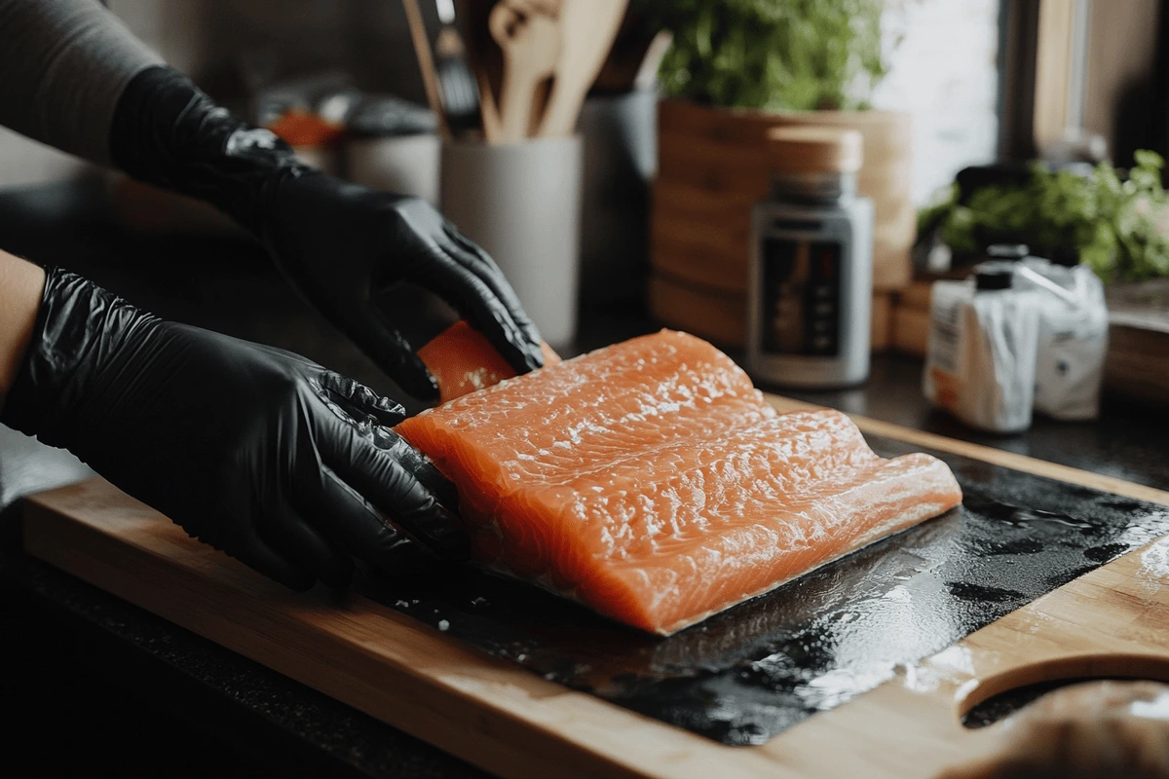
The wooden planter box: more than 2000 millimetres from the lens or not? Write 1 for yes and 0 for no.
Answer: 0
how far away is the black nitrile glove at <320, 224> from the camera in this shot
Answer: 872 millimetres
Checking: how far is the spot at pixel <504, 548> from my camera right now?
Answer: 750 millimetres
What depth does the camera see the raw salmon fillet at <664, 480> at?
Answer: 755 millimetres
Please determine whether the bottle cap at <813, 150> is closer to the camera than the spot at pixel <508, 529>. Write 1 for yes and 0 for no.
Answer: 0
